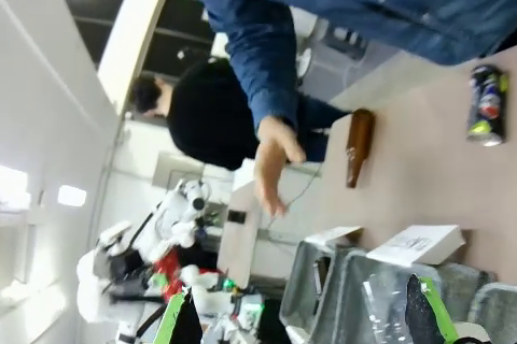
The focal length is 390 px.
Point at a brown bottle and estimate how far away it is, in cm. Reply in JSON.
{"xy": [361, 133], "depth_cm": 91.1}
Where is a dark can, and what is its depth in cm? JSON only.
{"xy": [490, 80], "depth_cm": 48.7}
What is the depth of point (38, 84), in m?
2.509
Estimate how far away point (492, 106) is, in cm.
48.6
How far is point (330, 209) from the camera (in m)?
1.089
